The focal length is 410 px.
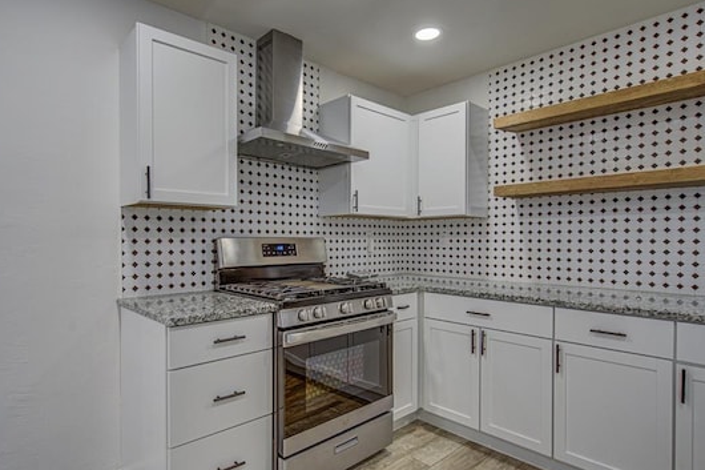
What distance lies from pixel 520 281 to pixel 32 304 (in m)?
2.90

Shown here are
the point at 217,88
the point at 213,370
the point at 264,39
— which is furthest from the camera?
the point at 264,39

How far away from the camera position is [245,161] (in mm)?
2582

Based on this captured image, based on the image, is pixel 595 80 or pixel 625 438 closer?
pixel 625 438

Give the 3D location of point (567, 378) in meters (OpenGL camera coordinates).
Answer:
(1.13, -0.76, -2.17)

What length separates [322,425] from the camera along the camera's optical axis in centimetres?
205

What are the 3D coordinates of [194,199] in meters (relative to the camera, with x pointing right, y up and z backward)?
(-0.80, 0.18, -2.05)

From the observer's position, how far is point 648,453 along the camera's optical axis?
1.92 m

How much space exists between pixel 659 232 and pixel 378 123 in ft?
6.00

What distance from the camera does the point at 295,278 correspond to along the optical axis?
2703 mm

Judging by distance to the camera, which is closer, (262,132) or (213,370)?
(213,370)

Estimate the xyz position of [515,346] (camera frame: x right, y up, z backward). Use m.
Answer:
(0.94, -0.65, -2.37)

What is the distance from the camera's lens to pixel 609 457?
6.64 feet

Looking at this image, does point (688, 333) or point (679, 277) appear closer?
point (688, 333)

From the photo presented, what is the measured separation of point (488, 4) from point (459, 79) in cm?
105

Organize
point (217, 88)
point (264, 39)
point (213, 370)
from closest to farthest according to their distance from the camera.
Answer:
point (213, 370), point (217, 88), point (264, 39)

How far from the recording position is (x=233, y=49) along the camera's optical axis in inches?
99.4

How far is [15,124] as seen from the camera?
1.78 m

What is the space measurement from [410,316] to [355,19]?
6.11 ft

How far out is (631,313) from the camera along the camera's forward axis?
197 cm

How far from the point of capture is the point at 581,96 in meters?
2.72

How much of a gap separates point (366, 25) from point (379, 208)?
1.16 meters

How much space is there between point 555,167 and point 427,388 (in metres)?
1.73
